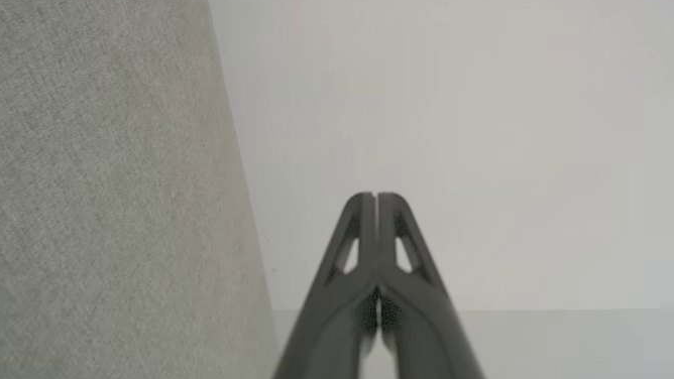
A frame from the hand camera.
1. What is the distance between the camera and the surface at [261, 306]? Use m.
0.534m from the camera.
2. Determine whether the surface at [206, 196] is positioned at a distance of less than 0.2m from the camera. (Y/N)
N
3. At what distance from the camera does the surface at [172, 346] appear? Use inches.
Estimated at 12.3in.
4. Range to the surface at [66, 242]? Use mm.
Approximately 215mm.
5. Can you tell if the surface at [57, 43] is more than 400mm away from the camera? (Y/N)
N
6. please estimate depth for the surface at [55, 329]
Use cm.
That's 21.2cm.
